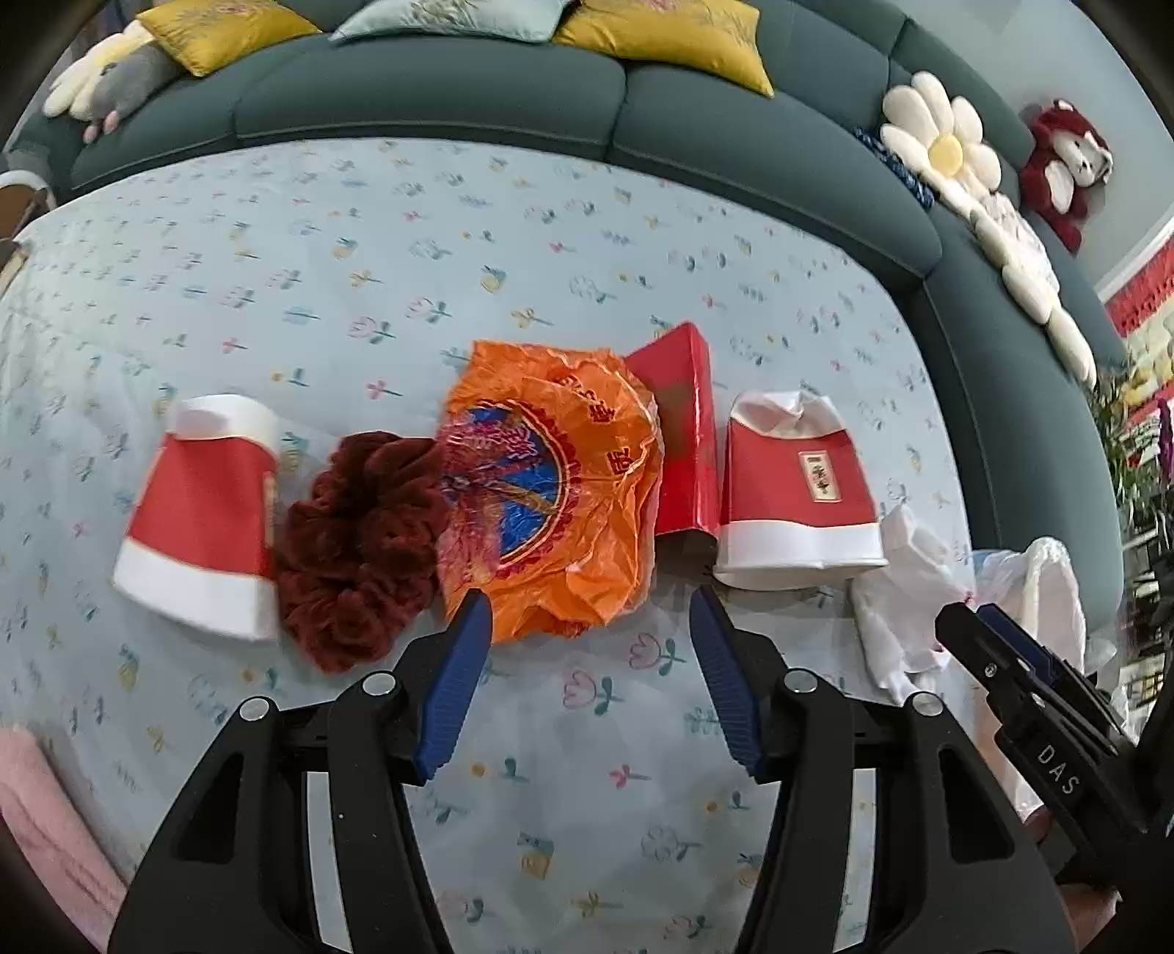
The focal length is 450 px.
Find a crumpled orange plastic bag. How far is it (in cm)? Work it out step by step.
Location: (551, 485)
Endpoints: (534, 634), (558, 349)
Span in pixels = sqrt((558 - 534)^2 + (634 - 349)^2) = 286 px
True span ≈ 10.5 cm
Depth = focal length * true span / span in pixels = 450 * 10.5 / 286 = 16.5 cm
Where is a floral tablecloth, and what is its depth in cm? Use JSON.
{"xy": [456, 243], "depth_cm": 23.0}
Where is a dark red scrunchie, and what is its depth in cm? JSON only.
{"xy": [360, 544], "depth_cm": 14.1}
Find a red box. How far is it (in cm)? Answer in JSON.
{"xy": [683, 426], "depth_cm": 16.2}
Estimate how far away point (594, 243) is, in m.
0.25
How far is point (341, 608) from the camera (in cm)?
12.7
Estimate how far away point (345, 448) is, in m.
0.15
